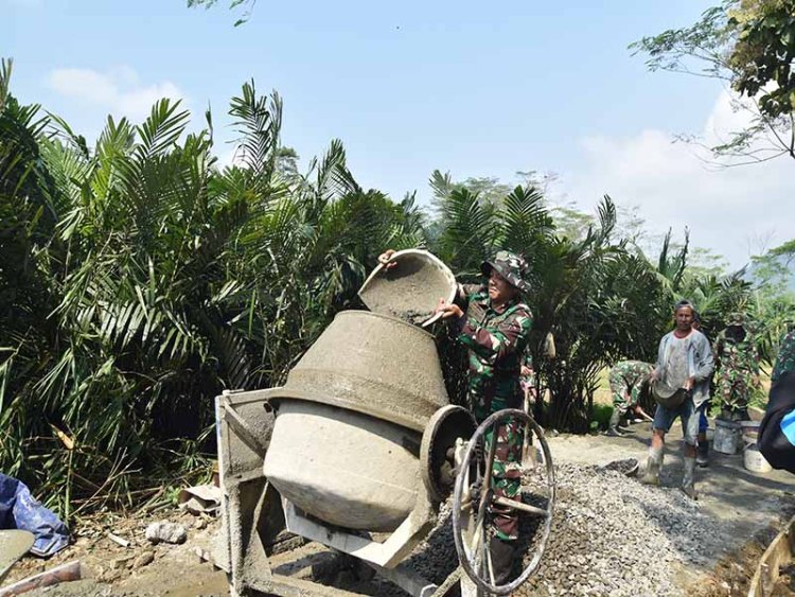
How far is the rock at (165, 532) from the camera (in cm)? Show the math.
Edge pixels: (144, 532), (187, 534)
Actual size: about 31.1 cm
Size in pixels = sqrt((187 - 144)^2 + (534 - 532)^2) = 43 px
Focal length: about 650 px
Distance = focal length * actual size / size in pixels = 650 * 31.1 / 43 = 470.1 cm
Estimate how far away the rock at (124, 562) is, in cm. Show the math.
Edge pixels: (109, 566), (135, 557)
Actual size: about 18.1 cm
Size in pixels = sqrt((135 - 109)^2 + (566 - 557)^2) = 28 px
Distance = focal length * actual size / size in pixels = 650 * 18.1 / 28 = 420.2 cm
